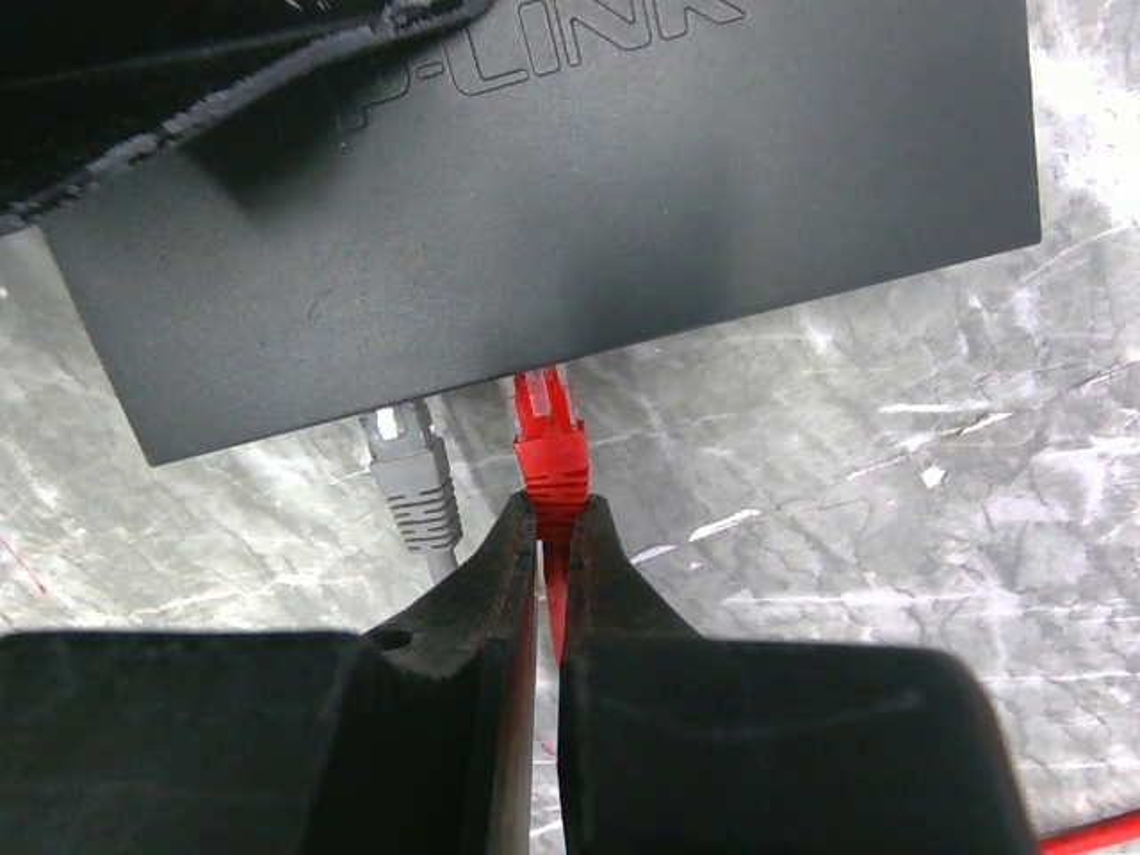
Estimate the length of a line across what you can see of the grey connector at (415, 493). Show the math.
True size ≈ 1.3 cm
Endpoints: (387, 501), (452, 483)
Size in pixels = √((452 − 387)² + (501 − 483)²) = 67 px
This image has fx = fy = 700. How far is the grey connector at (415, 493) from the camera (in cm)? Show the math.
Distance = focal length × true size ÷ size in pixels = 700 × 1.3 ÷ 67 = 13.6 cm
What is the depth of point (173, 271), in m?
0.113
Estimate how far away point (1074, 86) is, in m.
0.134
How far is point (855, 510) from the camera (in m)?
0.172
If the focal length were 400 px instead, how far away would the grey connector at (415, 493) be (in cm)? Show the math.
Distance = focal length × true size ÷ size in pixels = 400 × 1.3 ÷ 67 = 7.8 cm
